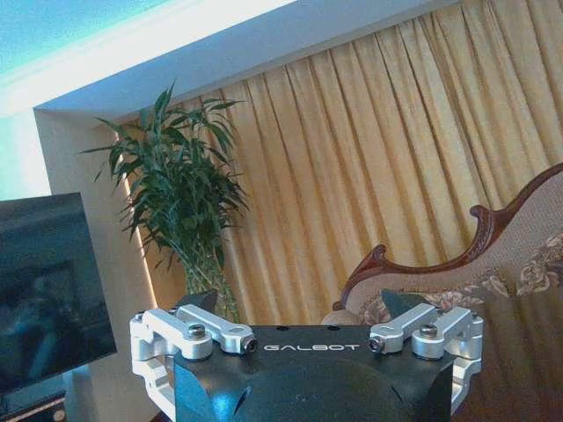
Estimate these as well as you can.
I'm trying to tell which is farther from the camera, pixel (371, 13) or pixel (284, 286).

pixel (284, 286)

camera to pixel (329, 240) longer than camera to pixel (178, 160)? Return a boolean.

true

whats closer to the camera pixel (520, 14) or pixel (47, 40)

pixel (47, 40)

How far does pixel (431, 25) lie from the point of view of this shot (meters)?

2.44

